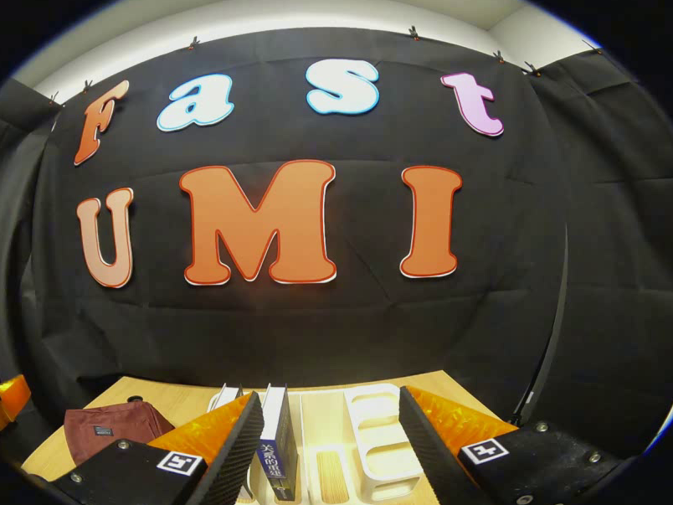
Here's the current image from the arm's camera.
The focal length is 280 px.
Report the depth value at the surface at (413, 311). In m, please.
0.673 m.
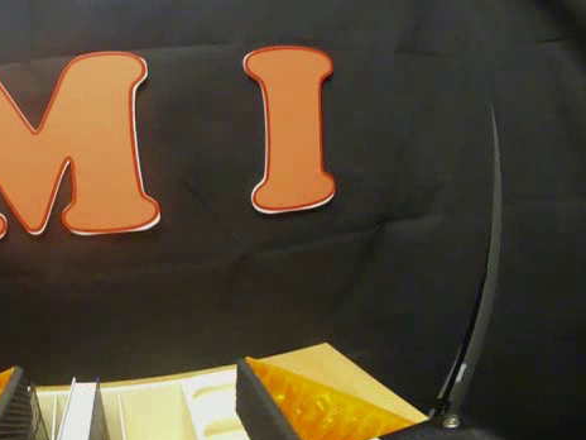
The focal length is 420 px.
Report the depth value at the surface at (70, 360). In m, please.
0.629 m.
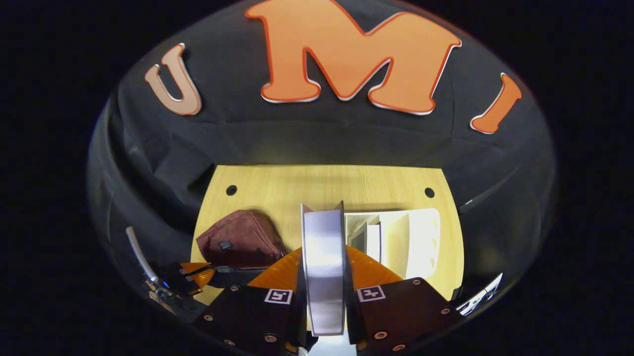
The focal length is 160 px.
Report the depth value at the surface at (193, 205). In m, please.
0.649 m.
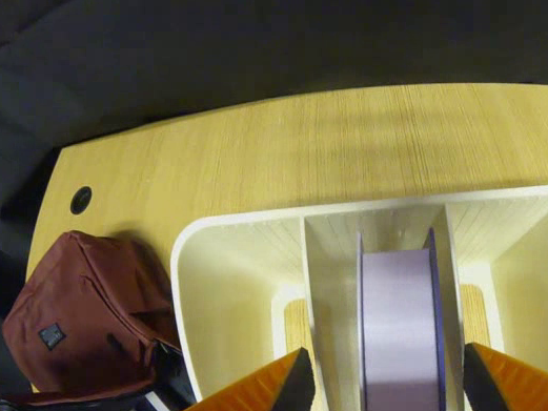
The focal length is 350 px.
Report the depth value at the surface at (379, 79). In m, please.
0.399 m.
